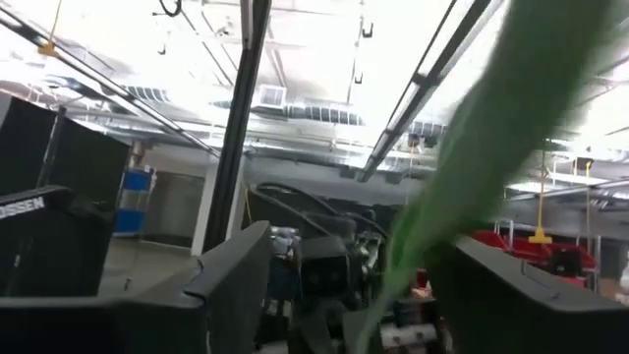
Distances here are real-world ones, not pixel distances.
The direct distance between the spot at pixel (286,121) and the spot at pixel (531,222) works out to 12.1 ft.
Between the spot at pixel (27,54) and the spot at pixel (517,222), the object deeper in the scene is the spot at pixel (517,222).
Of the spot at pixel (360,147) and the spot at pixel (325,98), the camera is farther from the spot at pixel (360,147).
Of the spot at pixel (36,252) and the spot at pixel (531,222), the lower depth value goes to the spot at pixel (36,252).
